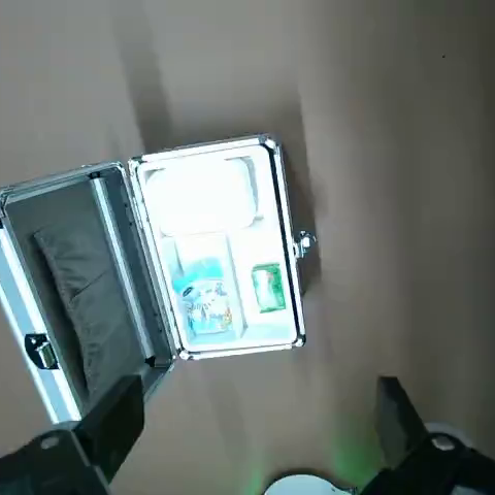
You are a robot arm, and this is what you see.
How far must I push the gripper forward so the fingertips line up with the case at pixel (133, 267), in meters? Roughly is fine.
0.30 meters in the pointing direction.
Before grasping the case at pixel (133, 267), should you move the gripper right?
no
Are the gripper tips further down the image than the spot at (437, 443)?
No.
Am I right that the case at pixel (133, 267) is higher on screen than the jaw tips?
Yes.
